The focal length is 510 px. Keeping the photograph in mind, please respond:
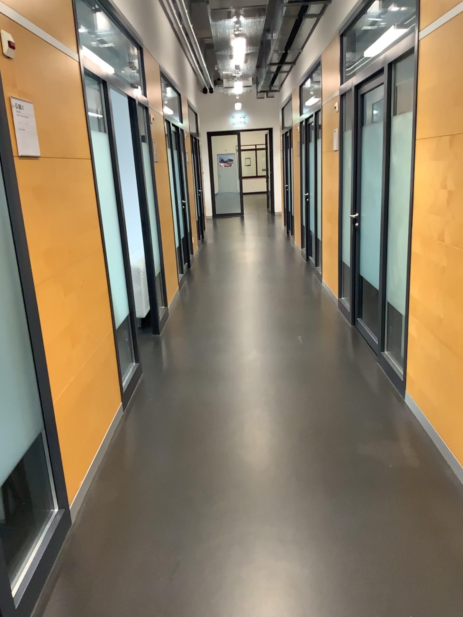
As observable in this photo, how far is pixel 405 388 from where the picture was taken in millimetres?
3045

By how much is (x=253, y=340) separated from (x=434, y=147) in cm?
238

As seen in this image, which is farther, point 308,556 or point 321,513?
point 321,513

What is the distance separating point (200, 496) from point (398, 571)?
3.03ft

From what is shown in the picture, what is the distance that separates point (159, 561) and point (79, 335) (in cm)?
111

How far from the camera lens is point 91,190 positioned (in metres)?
2.84

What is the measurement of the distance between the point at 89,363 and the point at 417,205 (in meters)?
1.94

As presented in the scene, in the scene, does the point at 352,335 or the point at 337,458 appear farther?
the point at 352,335

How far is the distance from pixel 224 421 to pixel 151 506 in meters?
0.84

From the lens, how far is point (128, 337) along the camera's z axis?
3832 mm

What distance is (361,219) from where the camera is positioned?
410 cm

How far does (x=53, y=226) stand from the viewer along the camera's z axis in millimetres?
2229

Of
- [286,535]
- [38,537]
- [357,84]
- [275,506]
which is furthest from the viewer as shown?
[357,84]

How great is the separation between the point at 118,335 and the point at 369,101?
2588mm

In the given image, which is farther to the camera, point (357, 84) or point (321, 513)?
point (357, 84)

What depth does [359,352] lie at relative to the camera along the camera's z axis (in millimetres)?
4066

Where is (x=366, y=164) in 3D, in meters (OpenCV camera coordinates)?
(1.07, -1.08, 4.02)

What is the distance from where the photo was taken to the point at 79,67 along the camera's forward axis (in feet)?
8.93

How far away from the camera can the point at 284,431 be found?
296 cm

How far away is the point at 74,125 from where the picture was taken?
99.7 inches

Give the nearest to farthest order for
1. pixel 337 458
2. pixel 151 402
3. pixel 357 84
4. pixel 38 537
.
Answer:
pixel 38 537
pixel 337 458
pixel 151 402
pixel 357 84

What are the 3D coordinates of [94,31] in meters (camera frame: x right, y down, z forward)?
(-0.78, -1.54, 2.92)

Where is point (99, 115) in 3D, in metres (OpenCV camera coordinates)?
(-0.79, -1.12, 3.08)
